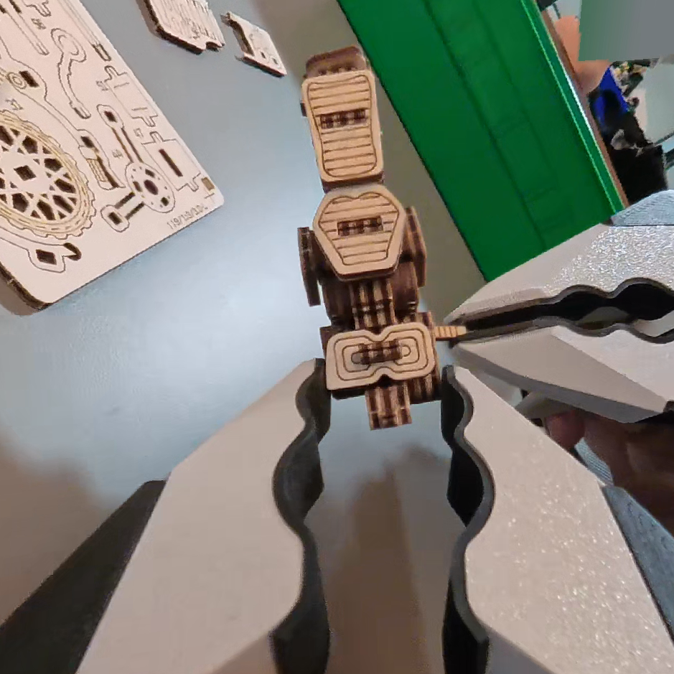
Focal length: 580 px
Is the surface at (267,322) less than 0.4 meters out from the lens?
Yep.
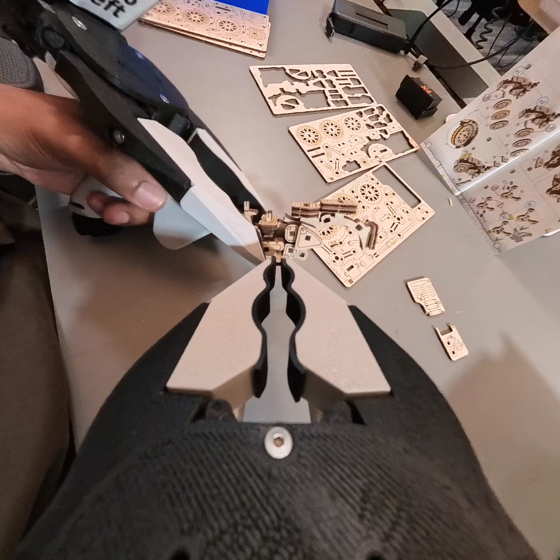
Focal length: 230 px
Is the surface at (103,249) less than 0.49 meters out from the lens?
Yep.
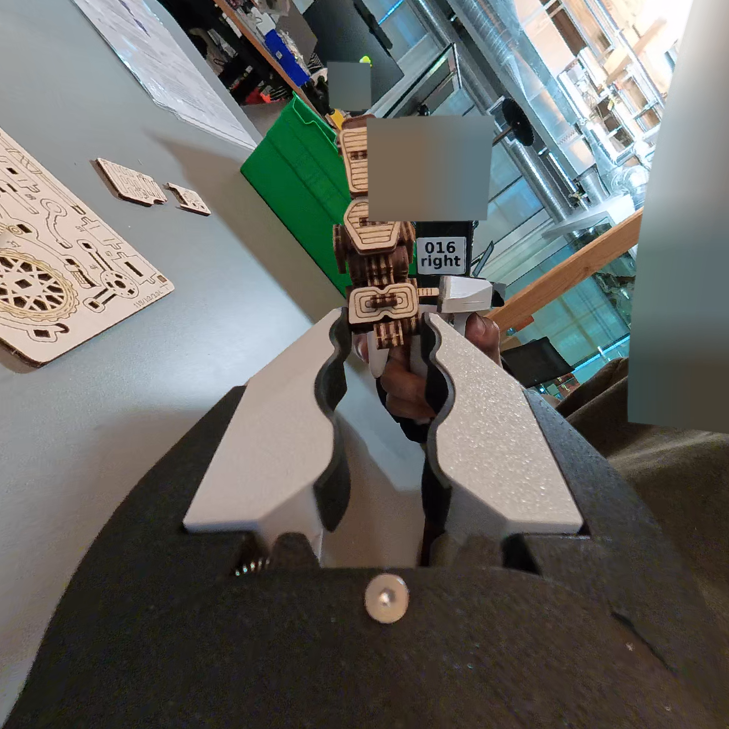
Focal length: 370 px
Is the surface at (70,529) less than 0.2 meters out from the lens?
Yep.
